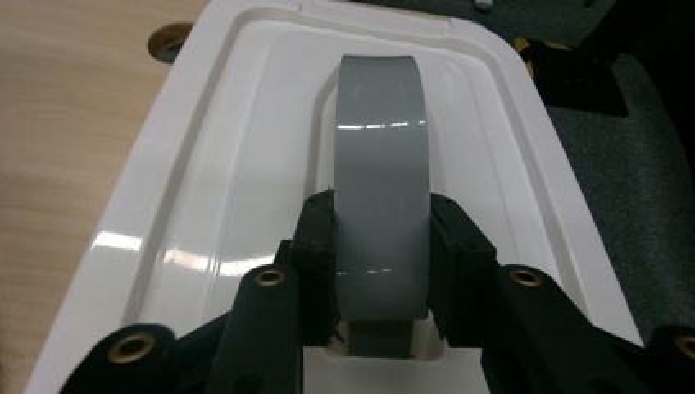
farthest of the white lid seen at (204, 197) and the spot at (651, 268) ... spot at (651, 268)
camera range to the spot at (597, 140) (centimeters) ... 117.0
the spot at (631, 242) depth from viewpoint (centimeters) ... 98.5
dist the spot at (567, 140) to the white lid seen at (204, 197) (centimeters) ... 129.4
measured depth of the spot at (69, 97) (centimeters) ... 23.0
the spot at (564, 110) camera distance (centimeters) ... 122.8
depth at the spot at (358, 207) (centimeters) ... 9.1
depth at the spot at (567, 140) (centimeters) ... 115.5
